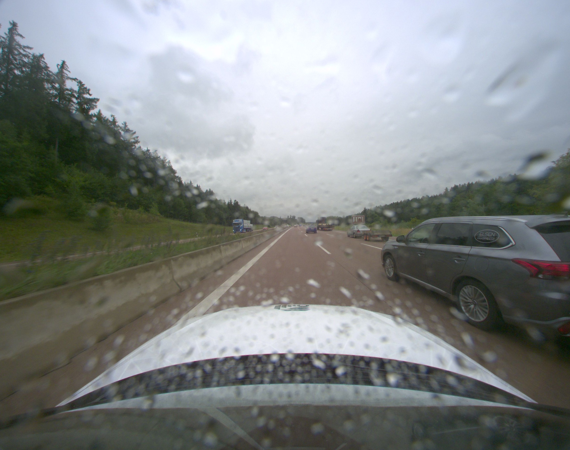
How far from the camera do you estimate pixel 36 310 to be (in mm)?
2372

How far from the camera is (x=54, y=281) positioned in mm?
2737

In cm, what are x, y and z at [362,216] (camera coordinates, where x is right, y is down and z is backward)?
(1755, -177, -5074)

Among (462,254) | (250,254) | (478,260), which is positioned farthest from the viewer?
(250,254)

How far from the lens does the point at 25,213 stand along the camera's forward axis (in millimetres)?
26967

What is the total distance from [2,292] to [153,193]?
7448 cm

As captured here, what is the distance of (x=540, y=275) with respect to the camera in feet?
7.57

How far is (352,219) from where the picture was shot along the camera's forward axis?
166 ft

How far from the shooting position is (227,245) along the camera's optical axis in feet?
30.9

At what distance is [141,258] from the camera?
14.6ft

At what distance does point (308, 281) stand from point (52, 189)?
44933 millimetres

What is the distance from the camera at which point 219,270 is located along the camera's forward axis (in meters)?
7.24

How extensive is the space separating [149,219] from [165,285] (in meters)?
51.8

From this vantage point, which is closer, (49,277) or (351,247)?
(49,277)

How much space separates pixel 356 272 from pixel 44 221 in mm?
39632

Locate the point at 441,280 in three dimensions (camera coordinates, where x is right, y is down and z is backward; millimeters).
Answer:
(2699, 985, -3775)

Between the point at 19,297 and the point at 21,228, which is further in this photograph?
the point at 21,228

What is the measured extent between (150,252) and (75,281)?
2628 millimetres

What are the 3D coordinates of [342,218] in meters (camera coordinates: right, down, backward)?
(12.85, -1.13, -51.68)

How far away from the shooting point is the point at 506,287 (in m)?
2.67

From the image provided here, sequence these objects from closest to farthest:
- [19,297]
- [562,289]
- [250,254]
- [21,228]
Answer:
[562,289]
[19,297]
[250,254]
[21,228]

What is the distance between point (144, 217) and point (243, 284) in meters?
49.8

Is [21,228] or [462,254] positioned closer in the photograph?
[462,254]
